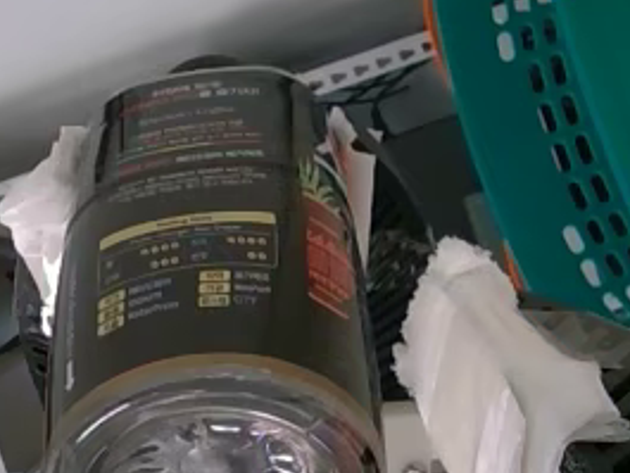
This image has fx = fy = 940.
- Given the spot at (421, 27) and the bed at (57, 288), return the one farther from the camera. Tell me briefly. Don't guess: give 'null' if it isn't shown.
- null
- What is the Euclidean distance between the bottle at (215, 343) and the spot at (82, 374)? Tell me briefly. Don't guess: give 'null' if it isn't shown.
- Roughly 1.0 in.
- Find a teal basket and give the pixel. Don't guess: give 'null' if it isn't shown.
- (597, 77)
